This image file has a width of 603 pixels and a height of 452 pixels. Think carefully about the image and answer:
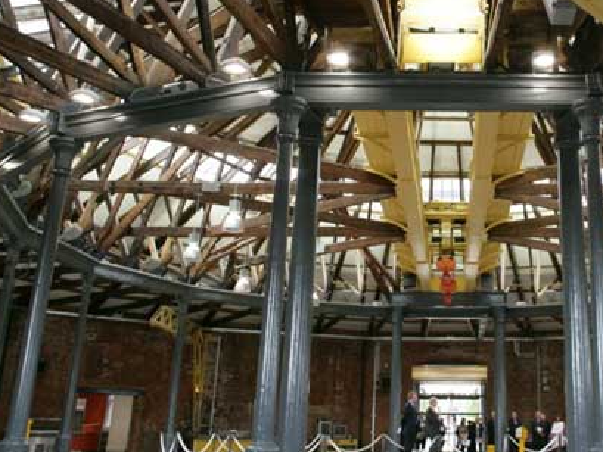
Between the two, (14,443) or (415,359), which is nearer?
(14,443)

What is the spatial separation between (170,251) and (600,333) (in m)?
13.1

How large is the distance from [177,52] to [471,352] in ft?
68.3

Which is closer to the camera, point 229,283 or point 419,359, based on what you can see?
point 229,283

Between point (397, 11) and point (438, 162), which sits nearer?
point (397, 11)

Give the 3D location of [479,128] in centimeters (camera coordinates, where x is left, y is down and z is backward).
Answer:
(-251, -138, -972)

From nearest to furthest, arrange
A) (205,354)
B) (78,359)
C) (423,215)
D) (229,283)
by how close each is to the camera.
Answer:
(423,215), (78,359), (229,283), (205,354)

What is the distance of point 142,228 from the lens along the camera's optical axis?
1649 cm

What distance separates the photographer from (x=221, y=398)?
27.1m

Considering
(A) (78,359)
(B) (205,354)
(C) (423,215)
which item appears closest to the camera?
(C) (423,215)

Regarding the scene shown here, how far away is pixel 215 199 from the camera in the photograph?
13923 mm

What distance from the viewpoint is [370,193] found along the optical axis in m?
12.9

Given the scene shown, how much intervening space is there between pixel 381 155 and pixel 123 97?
155 inches

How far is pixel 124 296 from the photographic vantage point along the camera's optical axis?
2414 centimetres

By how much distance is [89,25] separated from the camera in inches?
419

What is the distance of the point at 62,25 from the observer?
11014mm

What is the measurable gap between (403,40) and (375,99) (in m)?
0.92

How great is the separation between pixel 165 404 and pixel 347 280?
7798 mm

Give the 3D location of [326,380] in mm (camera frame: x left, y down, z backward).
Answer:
(-1026, 5986, -27612)

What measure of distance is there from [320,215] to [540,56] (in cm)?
705

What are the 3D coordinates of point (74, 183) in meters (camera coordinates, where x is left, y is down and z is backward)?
(3.88, -0.75, -13.61)

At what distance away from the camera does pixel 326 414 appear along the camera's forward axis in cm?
2725

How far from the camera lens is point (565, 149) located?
8.27 m
